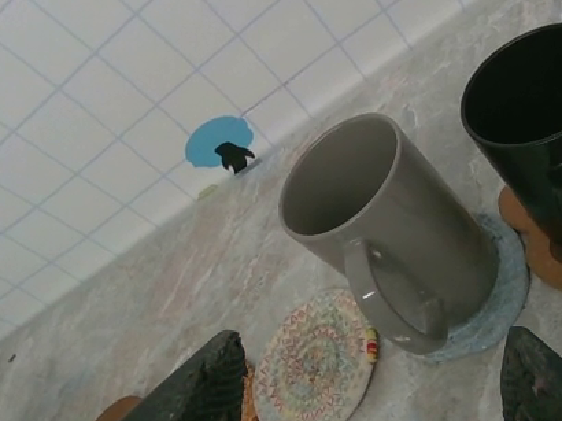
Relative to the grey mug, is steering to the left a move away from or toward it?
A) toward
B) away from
B
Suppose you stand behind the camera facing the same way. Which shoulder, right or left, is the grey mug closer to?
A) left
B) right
B
